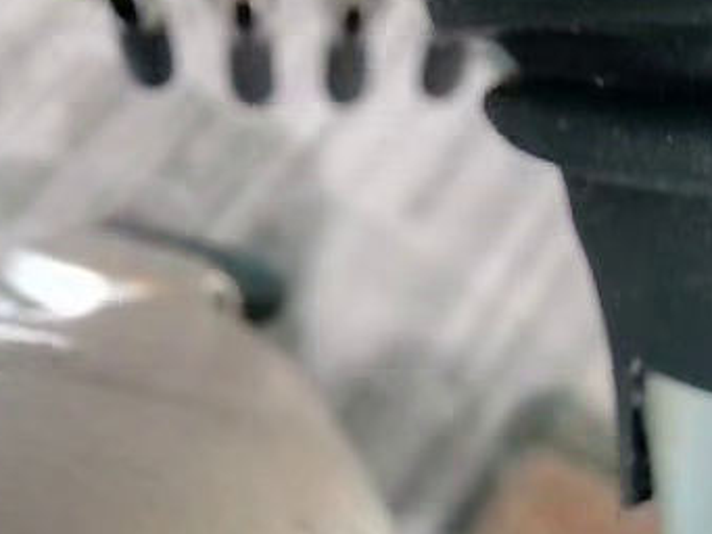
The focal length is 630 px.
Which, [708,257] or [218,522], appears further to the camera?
[218,522]

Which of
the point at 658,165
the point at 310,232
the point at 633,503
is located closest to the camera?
the point at 658,165

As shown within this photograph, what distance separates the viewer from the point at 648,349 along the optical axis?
82mm

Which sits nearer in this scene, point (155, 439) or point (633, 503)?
point (633, 503)

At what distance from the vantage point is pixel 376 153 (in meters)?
0.585

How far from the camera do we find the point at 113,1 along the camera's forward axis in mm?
140

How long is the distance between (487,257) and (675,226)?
565mm

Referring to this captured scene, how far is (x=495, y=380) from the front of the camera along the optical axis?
24.96 inches

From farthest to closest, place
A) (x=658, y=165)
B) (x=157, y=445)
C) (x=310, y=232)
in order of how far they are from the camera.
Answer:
(x=310, y=232) > (x=157, y=445) > (x=658, y=165)

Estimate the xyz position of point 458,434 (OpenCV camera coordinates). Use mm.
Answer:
(93, 156, 621)

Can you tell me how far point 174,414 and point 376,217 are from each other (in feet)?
1.482

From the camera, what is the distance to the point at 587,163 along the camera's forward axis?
0.069 meters

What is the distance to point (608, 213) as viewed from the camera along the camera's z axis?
7.6cm

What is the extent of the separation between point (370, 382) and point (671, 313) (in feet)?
1.712

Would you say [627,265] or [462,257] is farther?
[462,257]

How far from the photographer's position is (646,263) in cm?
7.5

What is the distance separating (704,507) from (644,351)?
0.069 ft

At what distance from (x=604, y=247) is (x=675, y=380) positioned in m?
0.018

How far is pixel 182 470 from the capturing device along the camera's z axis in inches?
4.96

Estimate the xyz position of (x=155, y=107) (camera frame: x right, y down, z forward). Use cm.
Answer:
(-17.0, -13.6, 51.3)

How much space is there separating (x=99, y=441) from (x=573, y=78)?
0.108 metres

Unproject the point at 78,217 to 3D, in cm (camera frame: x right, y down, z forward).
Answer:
(-22.8, -4.0, 49.3)

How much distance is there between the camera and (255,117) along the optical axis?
1.782ft
